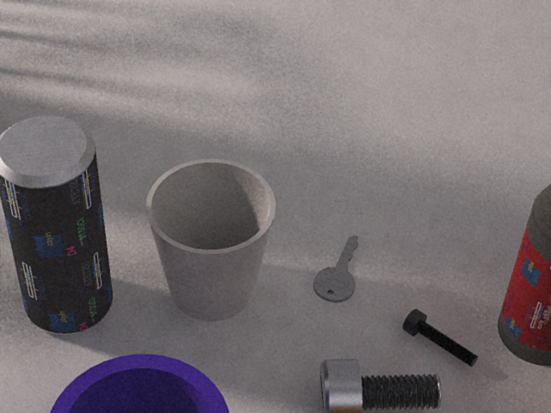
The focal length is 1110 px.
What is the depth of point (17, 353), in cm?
64.7
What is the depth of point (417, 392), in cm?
60.7
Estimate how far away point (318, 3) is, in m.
0.884
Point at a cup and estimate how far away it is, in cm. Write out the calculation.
Position in the image: (211, 221)
Endpoints: (182, 310), (223, 160)
Span in the image = √((223 - 182)² + (310 - 160)²) = 156 px
Physical span ≈ 9.4 cm
Depth = focal length · physical span / span in the image = 1110 · 9.4 / 156 = 66.9 cm
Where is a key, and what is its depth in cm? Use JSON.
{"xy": [337, 276], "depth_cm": 69.1}
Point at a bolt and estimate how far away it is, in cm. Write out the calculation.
Position in the image: (373, 391)
Endpoints: (319, 385), (440, 385)
Span in the image = 440 - 319 = 121 px
Physical span ≈ 6.7 cm
Depth = focal length · physical span / span in the image = 1110 · 6.7 / 121 = 61.5 cm
